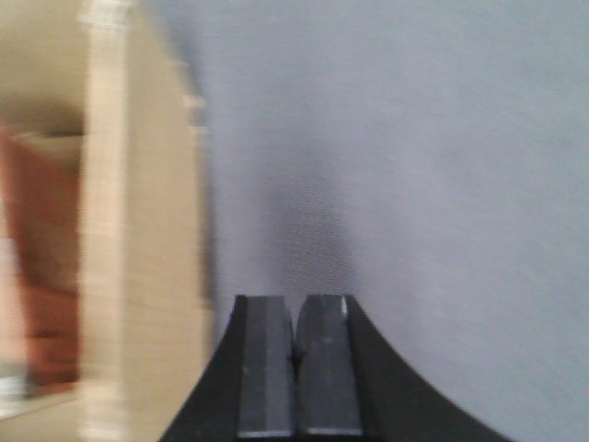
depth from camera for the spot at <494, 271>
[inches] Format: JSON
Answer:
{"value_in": 12.9}
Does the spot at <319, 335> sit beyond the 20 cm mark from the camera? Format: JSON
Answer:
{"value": false}
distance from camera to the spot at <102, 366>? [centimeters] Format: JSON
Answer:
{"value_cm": 16.5}
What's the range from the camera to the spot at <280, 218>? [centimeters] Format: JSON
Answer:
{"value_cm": 34.7}
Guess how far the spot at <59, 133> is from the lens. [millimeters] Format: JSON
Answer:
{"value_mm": 366}
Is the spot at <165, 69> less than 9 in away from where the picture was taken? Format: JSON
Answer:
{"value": false}
